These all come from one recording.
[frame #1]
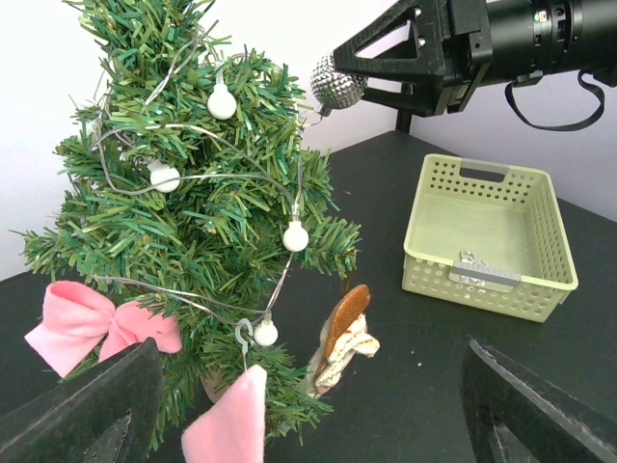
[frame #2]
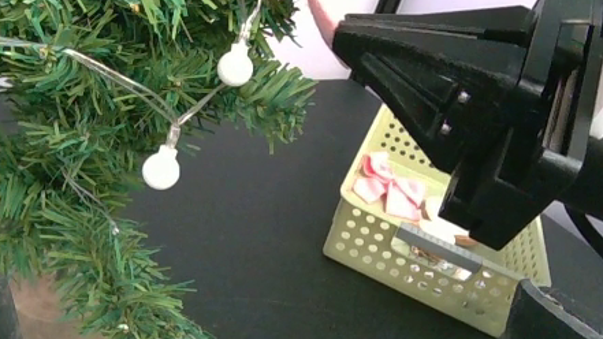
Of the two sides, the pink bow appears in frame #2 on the right.
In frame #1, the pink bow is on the left.
